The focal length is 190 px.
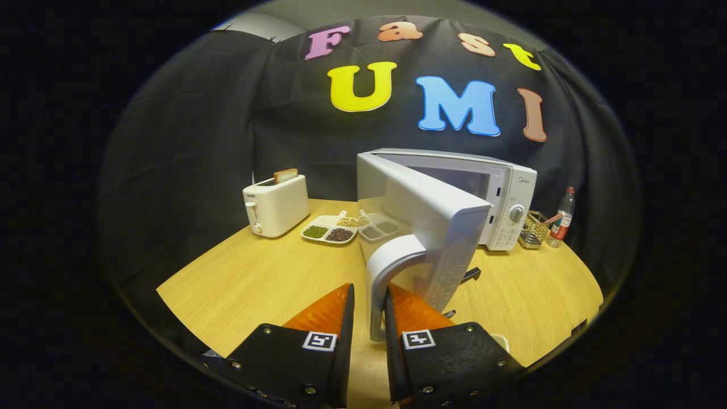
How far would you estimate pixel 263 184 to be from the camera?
0.479m

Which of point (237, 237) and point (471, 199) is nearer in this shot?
point (471, 199)

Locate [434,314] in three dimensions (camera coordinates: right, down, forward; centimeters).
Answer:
(3.9, 7.0, 8.9)

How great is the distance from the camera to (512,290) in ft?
0.812

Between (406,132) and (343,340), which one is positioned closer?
(343,340)

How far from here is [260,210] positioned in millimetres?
439

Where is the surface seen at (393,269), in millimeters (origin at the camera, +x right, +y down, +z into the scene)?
(16, 42, 112)

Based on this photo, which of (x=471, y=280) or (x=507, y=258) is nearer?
(x=471, y=280)

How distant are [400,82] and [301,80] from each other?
478 millimetres

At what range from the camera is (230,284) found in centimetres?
28.9

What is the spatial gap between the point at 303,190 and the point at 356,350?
21.44 inches

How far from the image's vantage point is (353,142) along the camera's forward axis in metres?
0.732

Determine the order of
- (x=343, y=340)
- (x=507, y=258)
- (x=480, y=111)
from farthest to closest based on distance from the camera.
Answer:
(x=480, y=111) → (x=507, y=258) → (x=343, y=340)

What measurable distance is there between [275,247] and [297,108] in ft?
2.355

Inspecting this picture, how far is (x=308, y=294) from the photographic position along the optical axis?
0.299 m

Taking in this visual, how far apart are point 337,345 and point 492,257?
435 mm

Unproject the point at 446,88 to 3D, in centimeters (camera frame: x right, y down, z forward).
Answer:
(31.8, -57.6, 54.8)

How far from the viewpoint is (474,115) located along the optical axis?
56.2 centimetres

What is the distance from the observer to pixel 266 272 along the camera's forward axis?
0.349m

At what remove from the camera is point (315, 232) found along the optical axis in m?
0.523

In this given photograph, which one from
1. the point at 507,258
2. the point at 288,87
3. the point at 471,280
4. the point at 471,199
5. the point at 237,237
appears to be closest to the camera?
the point at 471,199

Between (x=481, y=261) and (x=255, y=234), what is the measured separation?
2.085 ft

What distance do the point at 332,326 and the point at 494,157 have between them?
81.5 cm
